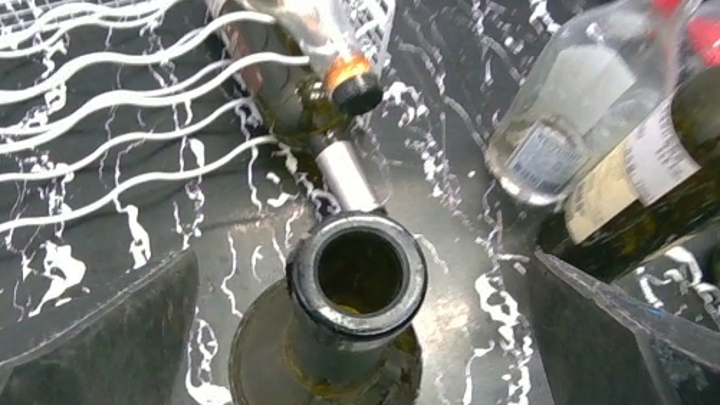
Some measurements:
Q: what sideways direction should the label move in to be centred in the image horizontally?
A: Left
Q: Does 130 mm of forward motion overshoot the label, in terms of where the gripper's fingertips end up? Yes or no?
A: No
